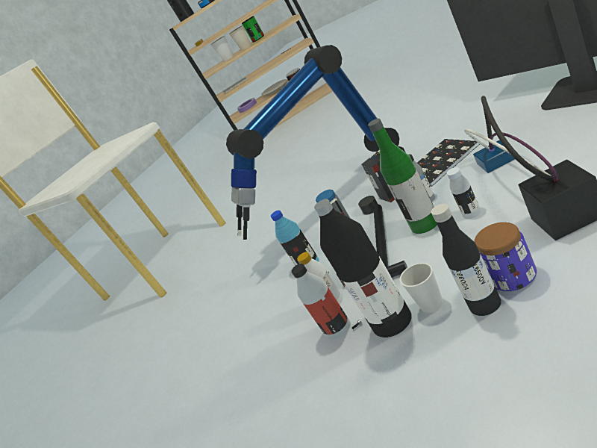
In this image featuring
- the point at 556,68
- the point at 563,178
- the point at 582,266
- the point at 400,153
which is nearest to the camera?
the point at 582,266

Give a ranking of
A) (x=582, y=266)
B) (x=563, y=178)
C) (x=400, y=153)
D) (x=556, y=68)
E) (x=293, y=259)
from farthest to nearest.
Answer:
(x=556, y=68)
(x=293, y=259)
(x=400, y=153)
(x=563, y=178)
(x=582, y=266)

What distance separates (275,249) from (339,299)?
17.40 inches

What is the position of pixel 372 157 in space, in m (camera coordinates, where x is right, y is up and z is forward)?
(0.209, 0.187, 1.444)

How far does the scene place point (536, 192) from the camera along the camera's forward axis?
99.2 centimetres

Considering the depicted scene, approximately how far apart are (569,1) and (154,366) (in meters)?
1.422

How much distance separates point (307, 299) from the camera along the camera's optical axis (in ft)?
3.452

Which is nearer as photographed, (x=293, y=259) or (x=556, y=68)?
(x=293, y=259)

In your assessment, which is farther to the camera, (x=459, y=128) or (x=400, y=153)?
(x=459, y=128)

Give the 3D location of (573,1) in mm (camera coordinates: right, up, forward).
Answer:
(674, 546, 1248)

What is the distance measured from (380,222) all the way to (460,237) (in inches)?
18.73

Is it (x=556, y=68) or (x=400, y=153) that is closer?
(x=400, y=153)

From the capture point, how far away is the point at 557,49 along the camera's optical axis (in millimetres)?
1373

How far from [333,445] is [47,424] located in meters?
0.972

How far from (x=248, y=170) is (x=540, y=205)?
0.730 metres

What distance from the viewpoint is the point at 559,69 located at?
157.7 cm

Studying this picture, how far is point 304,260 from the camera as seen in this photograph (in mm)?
1142

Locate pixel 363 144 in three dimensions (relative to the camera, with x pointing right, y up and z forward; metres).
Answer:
(0.242, 0.298, 1.907)

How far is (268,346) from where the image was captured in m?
1.205

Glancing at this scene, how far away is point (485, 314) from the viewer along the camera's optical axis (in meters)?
0.939

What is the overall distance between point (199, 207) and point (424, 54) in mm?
1274

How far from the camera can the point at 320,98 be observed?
272.4cm

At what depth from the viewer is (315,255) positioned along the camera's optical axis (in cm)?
138.7
